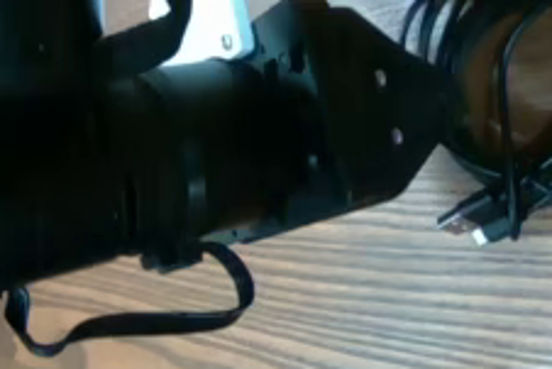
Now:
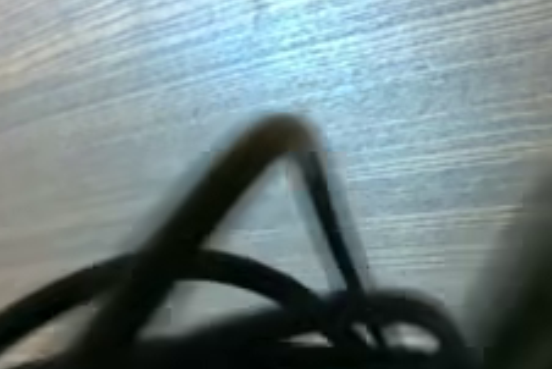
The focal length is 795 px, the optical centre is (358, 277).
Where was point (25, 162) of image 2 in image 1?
hidden
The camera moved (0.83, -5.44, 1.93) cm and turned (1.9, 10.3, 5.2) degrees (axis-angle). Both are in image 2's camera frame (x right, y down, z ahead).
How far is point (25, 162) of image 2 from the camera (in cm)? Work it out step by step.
In image 1: hidden, so can't triangulate
Depth by eye ≈ 37.8 cm
